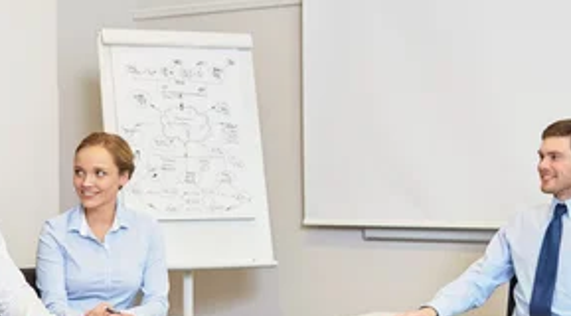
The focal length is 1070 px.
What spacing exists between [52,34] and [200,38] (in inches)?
30.1

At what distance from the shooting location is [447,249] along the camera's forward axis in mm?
4734

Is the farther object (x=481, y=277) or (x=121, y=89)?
(x=121, y=89)

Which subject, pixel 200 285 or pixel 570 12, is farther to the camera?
pixel 200 285

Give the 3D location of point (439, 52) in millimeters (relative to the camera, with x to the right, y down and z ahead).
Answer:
(673, -461, 4679)

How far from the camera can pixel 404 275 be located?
487 cm

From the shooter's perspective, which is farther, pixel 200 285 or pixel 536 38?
pixel 200 285

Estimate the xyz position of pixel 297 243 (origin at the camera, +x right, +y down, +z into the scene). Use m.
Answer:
(0.06, 0.42, 5.21)

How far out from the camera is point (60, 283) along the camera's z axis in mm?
3553

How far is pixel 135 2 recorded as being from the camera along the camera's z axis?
582 centimetres

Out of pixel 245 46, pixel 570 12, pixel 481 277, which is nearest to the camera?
pixel 481 277

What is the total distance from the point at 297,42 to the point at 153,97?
2.48ft

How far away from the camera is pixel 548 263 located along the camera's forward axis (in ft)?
11.6

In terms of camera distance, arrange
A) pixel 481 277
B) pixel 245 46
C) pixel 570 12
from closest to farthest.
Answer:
pixel 481 277 → pixel 570 12 → pixel 245 46

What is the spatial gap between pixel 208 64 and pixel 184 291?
107cm

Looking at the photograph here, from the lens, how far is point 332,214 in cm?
504

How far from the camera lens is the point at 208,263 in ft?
16.1

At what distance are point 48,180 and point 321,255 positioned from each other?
1.39 meters

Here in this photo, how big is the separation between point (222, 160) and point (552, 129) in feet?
6.17

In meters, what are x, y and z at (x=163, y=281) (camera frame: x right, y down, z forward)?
(-0.43, 0.43, 3.75)

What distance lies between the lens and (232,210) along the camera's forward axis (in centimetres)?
497

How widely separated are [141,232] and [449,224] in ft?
5.02

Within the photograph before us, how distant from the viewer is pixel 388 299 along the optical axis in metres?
4.91
